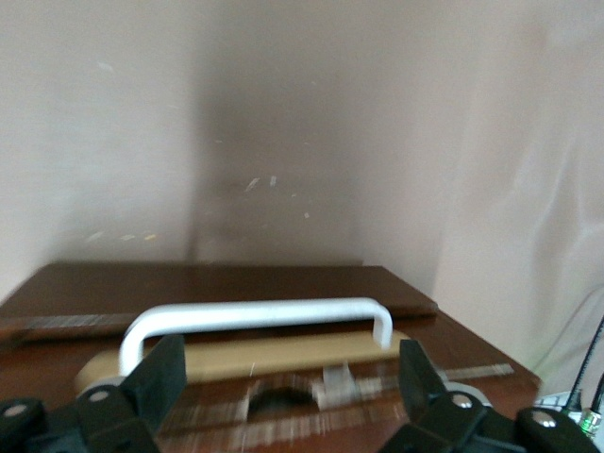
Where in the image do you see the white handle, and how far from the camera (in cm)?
(255,319), 21.5 cm

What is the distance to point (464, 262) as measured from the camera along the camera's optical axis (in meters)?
0.46

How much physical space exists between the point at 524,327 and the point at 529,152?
0.26 meters

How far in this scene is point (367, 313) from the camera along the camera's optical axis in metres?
0.24

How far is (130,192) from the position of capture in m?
0.32

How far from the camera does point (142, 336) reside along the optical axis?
197mm

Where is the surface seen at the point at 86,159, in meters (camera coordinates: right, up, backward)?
(-0.180, 0.059, -0.300)

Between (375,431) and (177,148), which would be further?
(177,148)

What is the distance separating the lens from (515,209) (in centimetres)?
46.8

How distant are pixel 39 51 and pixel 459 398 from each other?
1.138 ft

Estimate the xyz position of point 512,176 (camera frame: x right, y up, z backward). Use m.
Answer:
(0.259, 0.068, -0.452)

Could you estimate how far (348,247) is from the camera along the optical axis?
15.82 inches

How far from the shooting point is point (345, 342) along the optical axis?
0.784 feet

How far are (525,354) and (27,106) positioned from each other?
67.3cm

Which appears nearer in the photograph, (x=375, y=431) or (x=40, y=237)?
(x=375, y=431)

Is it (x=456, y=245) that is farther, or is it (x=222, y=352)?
(x=456, y=245)

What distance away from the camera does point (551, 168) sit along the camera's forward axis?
470 mm

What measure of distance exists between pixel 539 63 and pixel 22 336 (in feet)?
1.81
